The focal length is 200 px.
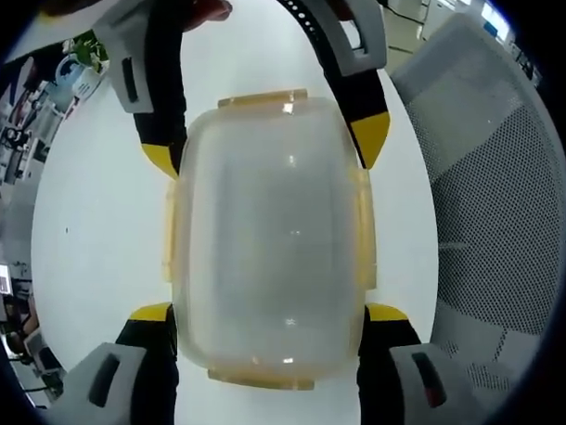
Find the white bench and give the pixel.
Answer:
(96, 231)

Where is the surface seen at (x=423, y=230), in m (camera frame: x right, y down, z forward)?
(0.135, 0.017, 0.152)

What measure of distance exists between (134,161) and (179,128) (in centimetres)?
18.9

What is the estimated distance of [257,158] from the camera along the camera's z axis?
167mm

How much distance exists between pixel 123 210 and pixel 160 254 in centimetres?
9.6

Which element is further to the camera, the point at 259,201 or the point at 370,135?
the point at 259,201

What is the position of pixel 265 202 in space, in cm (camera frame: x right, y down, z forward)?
(-1.4, -0.8, 16.3)

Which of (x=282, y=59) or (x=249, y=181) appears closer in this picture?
(x=249, y=181)

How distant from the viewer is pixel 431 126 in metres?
0.176

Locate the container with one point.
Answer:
[268,236]

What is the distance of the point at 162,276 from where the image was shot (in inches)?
6.74

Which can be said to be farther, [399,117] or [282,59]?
[282,59]

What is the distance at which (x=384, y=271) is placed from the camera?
15.0cm

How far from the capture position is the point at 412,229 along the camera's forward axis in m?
0.154

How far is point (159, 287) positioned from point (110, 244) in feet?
0.367

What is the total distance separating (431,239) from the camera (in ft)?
0.488

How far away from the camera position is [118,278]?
0.178 meters

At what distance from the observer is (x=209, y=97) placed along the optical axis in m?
0.216

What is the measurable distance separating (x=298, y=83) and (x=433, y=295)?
0.918 ft
